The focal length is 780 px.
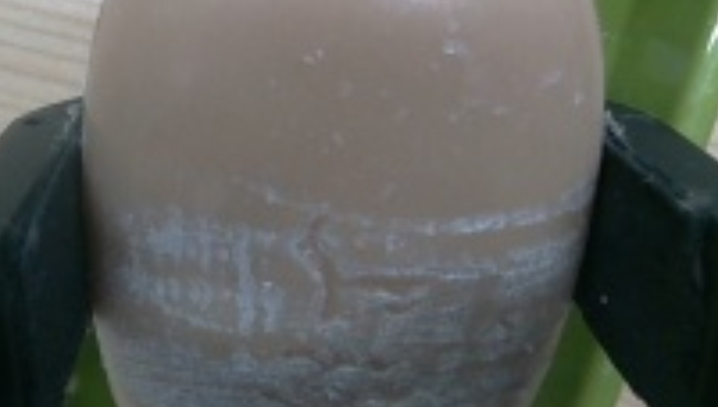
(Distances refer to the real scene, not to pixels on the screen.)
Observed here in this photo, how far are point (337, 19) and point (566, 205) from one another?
3.3 cm

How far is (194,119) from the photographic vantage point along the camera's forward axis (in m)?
0.071

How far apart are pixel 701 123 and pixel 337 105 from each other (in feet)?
0.236

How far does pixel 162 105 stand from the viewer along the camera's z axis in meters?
0.072

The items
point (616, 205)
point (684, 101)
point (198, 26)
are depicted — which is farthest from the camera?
point (684, 101)

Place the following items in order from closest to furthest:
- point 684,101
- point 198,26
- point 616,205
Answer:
point 198,26 < point 616,205 < point 684,101

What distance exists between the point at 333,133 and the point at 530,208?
0.075 feet

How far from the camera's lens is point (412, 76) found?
7.1 cm

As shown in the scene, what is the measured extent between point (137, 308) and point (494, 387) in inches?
1.54

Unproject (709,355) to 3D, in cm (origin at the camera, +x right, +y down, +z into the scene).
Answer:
(3.2, 1.4, 7.6)

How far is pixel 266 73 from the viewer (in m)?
0.069

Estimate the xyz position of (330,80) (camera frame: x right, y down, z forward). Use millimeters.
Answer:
(-3, -11, 70)

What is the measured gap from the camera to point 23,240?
65mm

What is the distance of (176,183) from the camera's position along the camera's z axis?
7.4 cm

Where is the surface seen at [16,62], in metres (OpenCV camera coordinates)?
(-0.064, -0.026, 0.138)

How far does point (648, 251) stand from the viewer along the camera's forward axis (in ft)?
0.273

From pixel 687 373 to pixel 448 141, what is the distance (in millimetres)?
32

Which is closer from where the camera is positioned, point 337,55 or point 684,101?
point 337,55

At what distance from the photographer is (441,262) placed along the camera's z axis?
0.079 meters

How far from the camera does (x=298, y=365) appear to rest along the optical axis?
3.18 inches

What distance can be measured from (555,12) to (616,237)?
2.7 cm

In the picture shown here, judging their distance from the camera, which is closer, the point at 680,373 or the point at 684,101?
the point at 680,373
